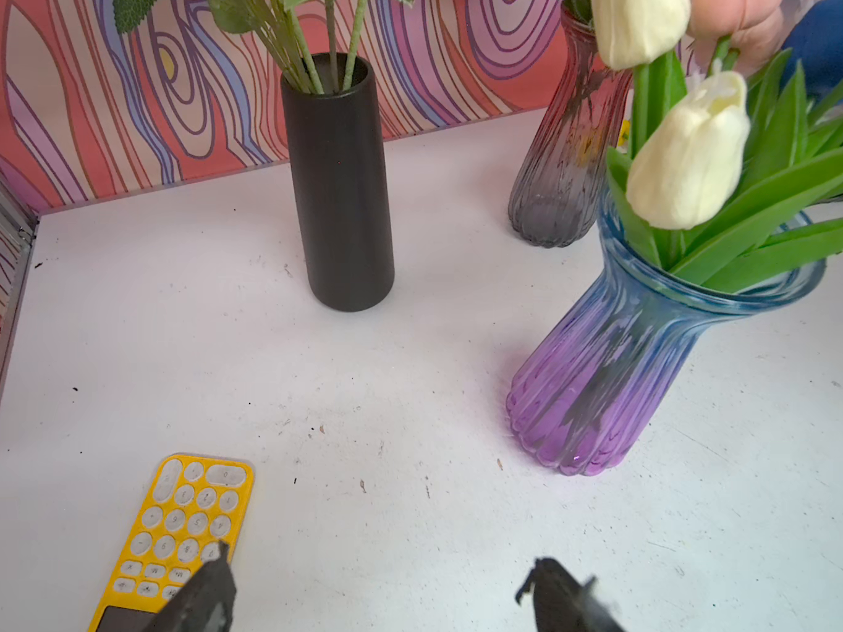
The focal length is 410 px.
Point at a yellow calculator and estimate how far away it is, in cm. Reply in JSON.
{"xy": [191, 513], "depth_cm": 34.5}
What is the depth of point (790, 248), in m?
0.18
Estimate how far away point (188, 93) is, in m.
0.55
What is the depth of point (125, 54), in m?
0.50
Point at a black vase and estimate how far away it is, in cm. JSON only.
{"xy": [335, 126], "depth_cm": 30.7}
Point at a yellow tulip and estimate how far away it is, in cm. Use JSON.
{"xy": [685, 173], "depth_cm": 13.6}
